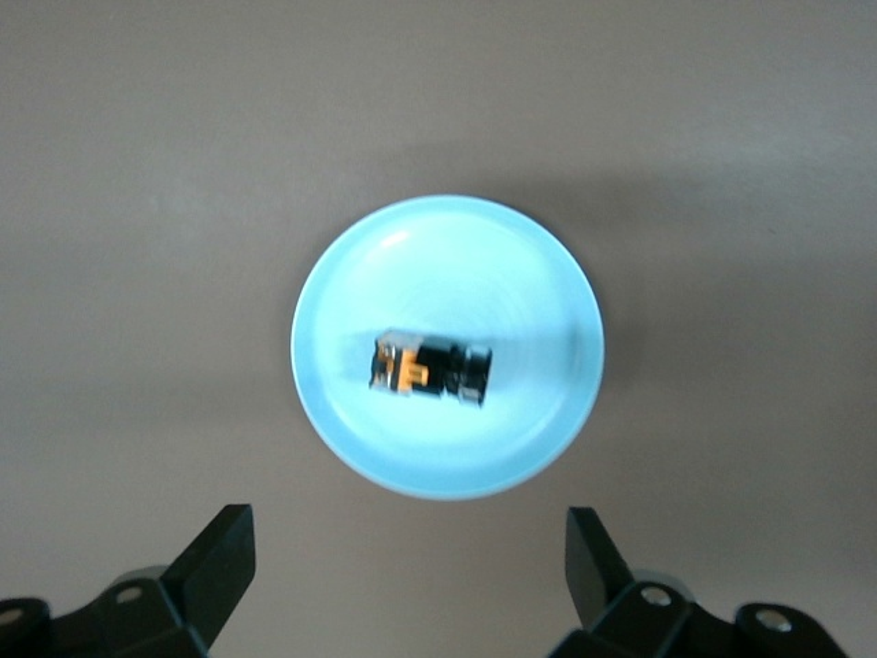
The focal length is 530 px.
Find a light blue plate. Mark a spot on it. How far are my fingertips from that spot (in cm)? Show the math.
Where the fingertips would meet: at (409, 535), depth ≈ 16.4 cm
Light blue plate: at (463, 267), depth ≈ 31.3 cm
Forward = object depth - fingertip depth = 31.3 - 16.4 = 14.9 cm
Right of the fingertips ≈ 2.3 cm
Down from the fingertips ≈ -10.2 cm
Distance = √(forward² + right² + down²) = √(14.9² + 2.3² + (-10.2)²) = 18.2 cm
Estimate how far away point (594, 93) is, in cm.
29.4
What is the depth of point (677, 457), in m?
0.346
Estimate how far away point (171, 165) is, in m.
0.310
